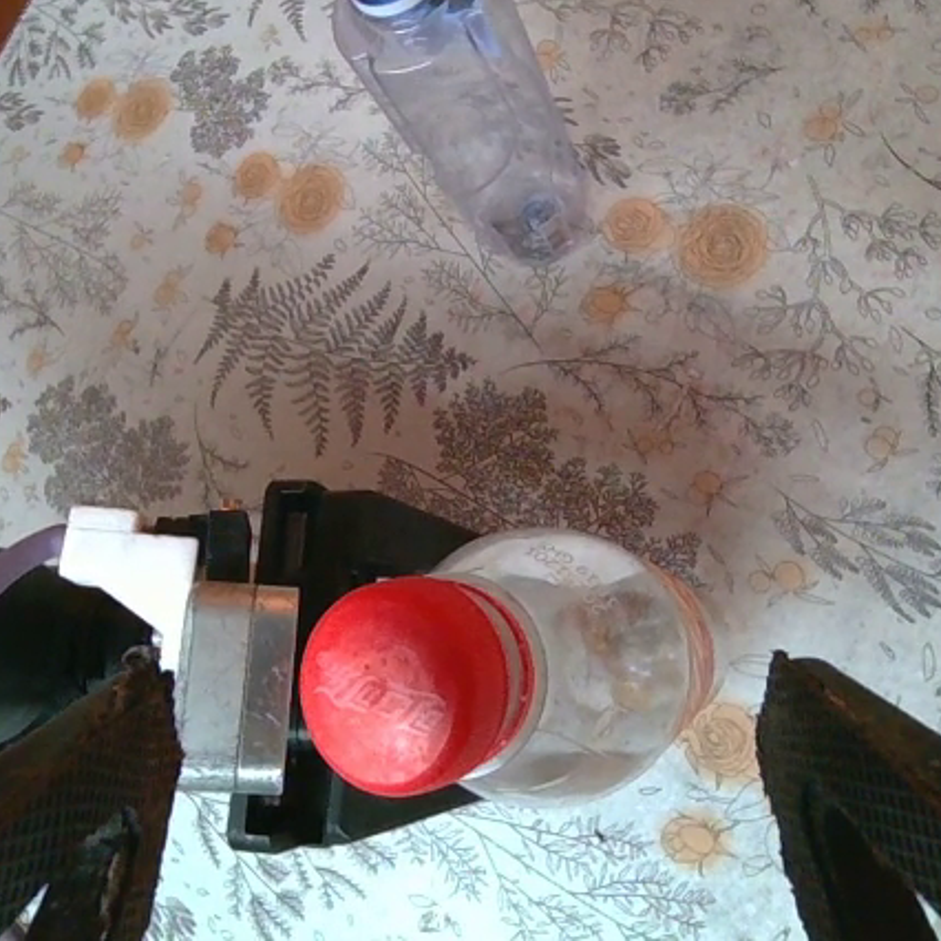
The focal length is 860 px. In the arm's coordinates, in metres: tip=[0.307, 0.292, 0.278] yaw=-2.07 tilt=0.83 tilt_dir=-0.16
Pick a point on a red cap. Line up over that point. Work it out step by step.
Red cap: at (405, 688)
Spot straight below the gripper: (707, 686)
Gap right in the image ≈ -0.017 m
Gap up in the image ≈ 0.002 m
Image right, in the arm's axes = (cos(yaw), sin(yaw)) = (cos(-2.07), sin(-2.07)) = (-0.479, -0.878)
Image up, in the arm's axes = (-sin(yaw), cos(yaw)) = (0.878, -0.479)
Move = gap right * image right + gap up * image up = -0.017 * (-0.479, -0.878) + 0.002 * (0.878, -0.479) = (0.010, 0.014) m
Target = tip + move = (0.307, 0.292) + (0.010, 0.014) = (0.317, 0.306) m
Distance to move = sqrt(0.010^2 + 0.014^2) = 0.017 m
Lined up before the move (within 0.02 m)? 0.017 < 0.02, so yes
